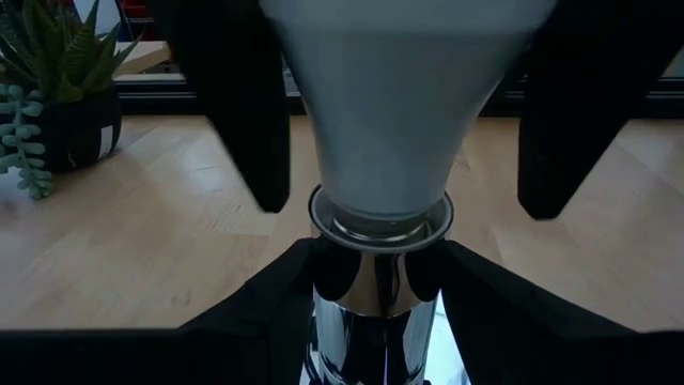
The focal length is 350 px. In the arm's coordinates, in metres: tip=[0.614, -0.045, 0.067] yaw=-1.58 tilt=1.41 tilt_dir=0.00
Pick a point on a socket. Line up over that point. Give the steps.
Socket: at (373, 283)
Where the gripper would land: (372, 364)
Error right in the picture ≈ -0.003 m
Error up in the picture ≈ -0.023 m (measured parallel to the ground, though from here the point appears above the landing spot)
Picture right, in the arm's axes = (cos(yaw), sin(yaw)) = (cos(-1.58), sin(-1.58)) = (-0.009, -1.000)
Picture up, in the arm's axes = (-sin(yaw), cos(yaw)) = (1.000, -0.009)
Move = error right · picture right + error up · picture up = -0.003 · (-0.009, -1.000) + (-0.023) · (1.000, -0.009) = (-0.023, 0.003) m
New position = tip + move = (0.614, -0.045) + (-0.023, 0.003) = (0.591, -0.042) m
Length of the move = √((-0.023)² + 0.003²) = 0.023 m
Lined up already (within 0.02 m)? 0.023 ≥ 0.02, so no
